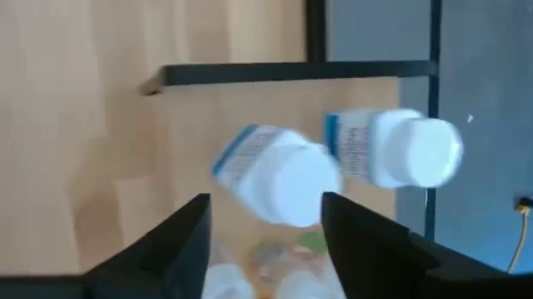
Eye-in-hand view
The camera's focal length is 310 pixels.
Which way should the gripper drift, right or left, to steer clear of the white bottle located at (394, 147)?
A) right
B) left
B)
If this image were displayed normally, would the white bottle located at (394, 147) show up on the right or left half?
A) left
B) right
B)
